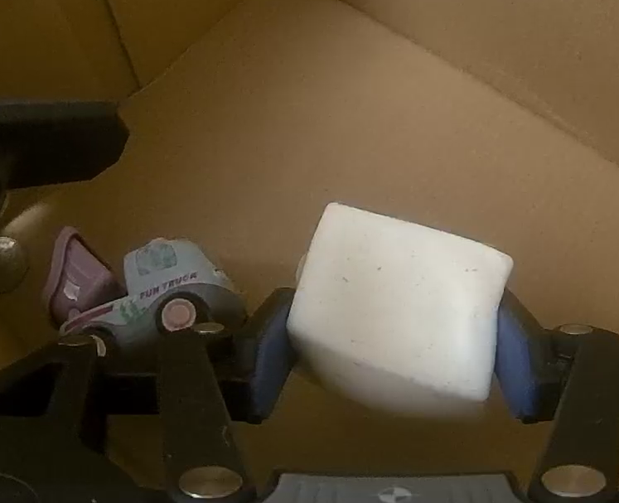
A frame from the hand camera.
### From the camera's point of view, is the surface at (515, 331) or the surface at (161, 389) farther away?
A: the surface at (161, 389)
B: the surface at (515, 331)
B

### Range to the surface at (200, 200)?
A: 133 millimeters
B: 240 millimeters
C: 431 millimeters
D: 74 millimeters
B

### Looking at this photo, what's the depth of the surface at (505, 335)?
A: 419 millimeters
B: 118 millimeters
C: 222 millimeters
B

### What's the range from the camera to the surface at (45, 365)?
A: 670 millimeters
B: 338 millimeters
C: 86 millimeters
D: 171 millimeters
C

### Can you tell how far the surface at (341, 33) is from the camera?
A: 499 millimeters
B: 264 millimeters
C: 139 millimeters
B

